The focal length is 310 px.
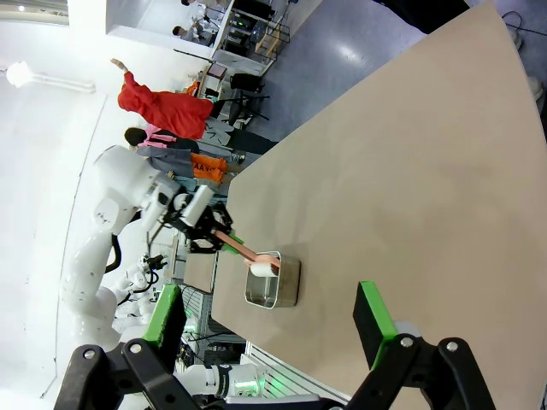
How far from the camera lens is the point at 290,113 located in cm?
306.1

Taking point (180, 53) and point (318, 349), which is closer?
point (318, 349)

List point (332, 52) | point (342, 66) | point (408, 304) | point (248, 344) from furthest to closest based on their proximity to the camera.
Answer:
point (332, 52), point (342, 66), point (248, 344), point (408, 304)

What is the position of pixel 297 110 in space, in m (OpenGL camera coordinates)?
(0.219, 0.977, -2.933)

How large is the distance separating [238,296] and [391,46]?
1.837 meters

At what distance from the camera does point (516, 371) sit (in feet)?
0.714

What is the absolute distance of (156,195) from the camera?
54.6 cm

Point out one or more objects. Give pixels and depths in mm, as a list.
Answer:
- small steel pan (290, 286): 631 mm
- beige table (410, 171): 436 mm
- pink handle (244, 251): 666 mm

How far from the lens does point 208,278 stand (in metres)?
2.123

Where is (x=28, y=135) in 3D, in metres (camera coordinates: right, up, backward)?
(-4.020, 1.225, -3.827)

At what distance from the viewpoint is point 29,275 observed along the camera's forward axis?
3643 mm

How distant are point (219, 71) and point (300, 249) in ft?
13.288

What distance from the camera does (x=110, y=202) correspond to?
0.568 m

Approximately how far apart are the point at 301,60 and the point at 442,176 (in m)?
3.194

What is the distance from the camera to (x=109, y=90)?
14.613ft

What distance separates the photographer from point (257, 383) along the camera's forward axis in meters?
0.978

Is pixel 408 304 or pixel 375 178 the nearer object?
pixel 408 304

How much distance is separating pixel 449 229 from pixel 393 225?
105 millimetres
